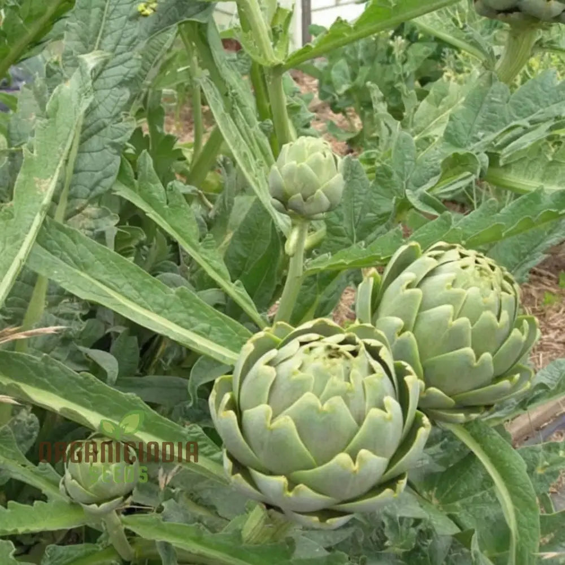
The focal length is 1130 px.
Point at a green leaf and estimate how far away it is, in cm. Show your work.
Position in the image: (135, 293)
Endpoints: (38, 242), (240, 347)
Size in the image = √((240 - 38)² + (347 - 242)²) = 228 px
Real size ≈ 14.7 cm
Depth = focal length × real size / size in the image = 1130 × 14.7 / 228 = 72.9 cm
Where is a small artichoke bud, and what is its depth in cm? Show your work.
Position in the image: (307, 178)
Endpoints: (299, 216), (314, 137)
Size in the image = √((314 - 299)² + (216 - 137)²) = 80 px
Real size ≈ 5.0 cm
Depth = focal length × real size / size in the image = 1130 × 5.0 / 80 = 70.6 cm
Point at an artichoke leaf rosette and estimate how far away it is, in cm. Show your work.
Position in the image: (319, 422)
Endpoints: (216, 383), (419, 457)
Size in the image = √((419 - 216)² + (457 - 383)²) = 216 px
Real size ≈ 11.3 cm
Depth = focal length × real size / size in the image = 1130 × 11.3 / 216 = 59.1 cm
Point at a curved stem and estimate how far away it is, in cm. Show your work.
Position in the image: (294, 271)
Endpoints: (283, 321), (303, 219)
Size in the image = √((303 - 283)² + (321 - 219)²) = 104 px
Real size ≈ 6.9 cm
Depth = focal length × real size / size in the image = 1130 × 6.9 / 104 = 75.0 cm
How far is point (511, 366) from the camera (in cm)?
67.2
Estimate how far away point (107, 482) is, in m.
0.647
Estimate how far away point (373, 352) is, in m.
0.617
